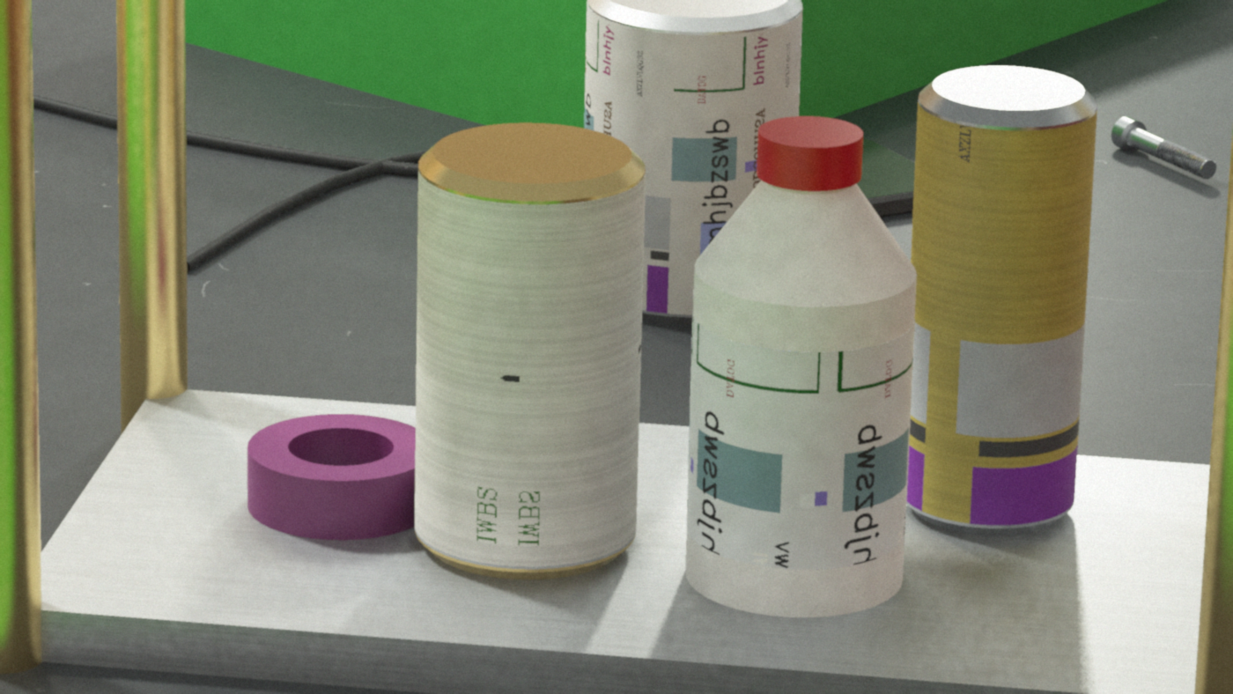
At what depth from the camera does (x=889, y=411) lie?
144.6 centimetres

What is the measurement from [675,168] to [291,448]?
24.0cm

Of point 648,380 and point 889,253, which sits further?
point 648,380

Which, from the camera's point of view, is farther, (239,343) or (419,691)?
(239,343)

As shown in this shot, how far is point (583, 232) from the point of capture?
1440mm

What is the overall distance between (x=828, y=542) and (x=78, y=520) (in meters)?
0.231

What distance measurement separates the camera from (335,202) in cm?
185.7

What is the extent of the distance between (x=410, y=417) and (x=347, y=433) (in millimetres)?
65

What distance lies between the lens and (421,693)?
143.8 centimetres

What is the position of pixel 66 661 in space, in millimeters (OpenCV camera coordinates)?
(-158, 91, 1452)

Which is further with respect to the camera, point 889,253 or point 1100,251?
point 1100,251

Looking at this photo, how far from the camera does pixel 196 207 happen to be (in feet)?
6.060

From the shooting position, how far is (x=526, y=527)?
1467mm

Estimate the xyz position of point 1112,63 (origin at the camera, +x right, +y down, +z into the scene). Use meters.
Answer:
(0.202, -0.115, 2.048)

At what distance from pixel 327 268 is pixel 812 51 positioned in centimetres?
25.6

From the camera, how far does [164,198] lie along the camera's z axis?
159.0cm

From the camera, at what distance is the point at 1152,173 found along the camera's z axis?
1911 mm
